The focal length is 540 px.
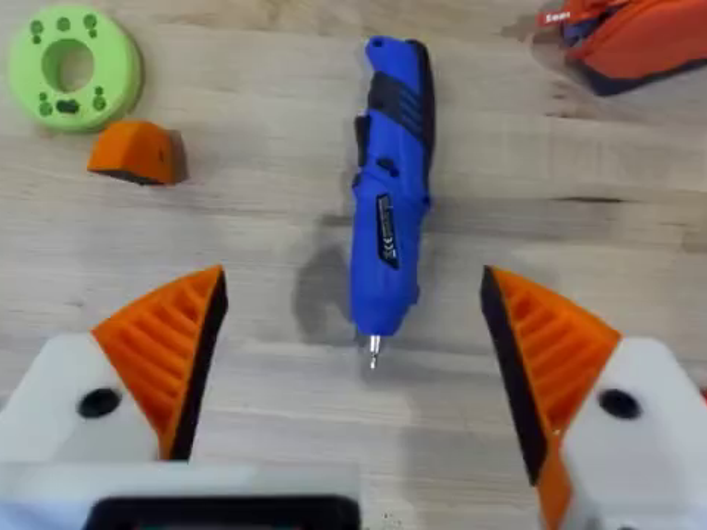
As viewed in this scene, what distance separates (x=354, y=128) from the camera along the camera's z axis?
39.3 centimetres

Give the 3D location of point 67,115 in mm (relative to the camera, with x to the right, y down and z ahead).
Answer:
(-200, -104, 373)

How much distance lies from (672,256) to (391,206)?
8.52 inches

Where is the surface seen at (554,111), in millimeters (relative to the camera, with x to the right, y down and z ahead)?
(146, -112, 391)

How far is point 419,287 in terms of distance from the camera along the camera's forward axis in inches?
14.60

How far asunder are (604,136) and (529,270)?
0.367ft

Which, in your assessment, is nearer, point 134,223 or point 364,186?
point 364,186

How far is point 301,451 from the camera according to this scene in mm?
407

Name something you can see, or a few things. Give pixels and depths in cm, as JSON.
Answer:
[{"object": "blue screwdriver", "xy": [388, 206], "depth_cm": 35.4}]

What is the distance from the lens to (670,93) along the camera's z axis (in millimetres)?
389

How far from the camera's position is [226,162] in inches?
15.56

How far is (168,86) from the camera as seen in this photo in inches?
15.45

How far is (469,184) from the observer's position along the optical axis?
1.294 feet

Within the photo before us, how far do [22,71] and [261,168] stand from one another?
0.579 ft

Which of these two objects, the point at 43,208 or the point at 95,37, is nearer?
the point at 95,37

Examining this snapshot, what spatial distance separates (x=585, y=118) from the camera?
1.282 ft

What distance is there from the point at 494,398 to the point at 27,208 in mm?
375
